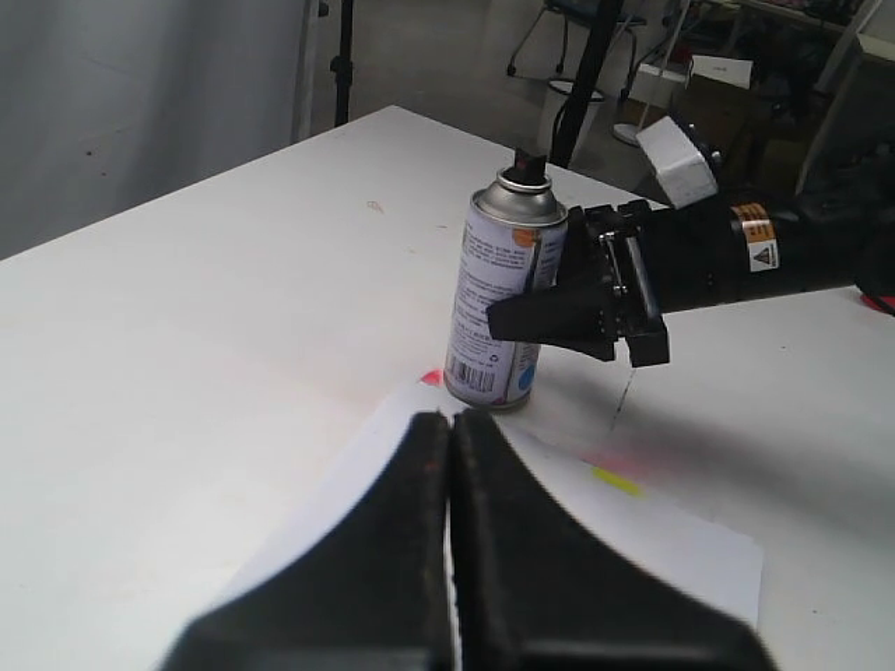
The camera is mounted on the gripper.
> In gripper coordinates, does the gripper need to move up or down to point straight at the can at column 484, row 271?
down
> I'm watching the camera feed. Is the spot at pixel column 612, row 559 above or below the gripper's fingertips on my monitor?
below
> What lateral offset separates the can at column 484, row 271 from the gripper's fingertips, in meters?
0.021 m to the right
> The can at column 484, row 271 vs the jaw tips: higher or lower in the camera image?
higher
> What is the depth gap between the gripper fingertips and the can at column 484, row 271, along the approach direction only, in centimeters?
about 27.5 cm
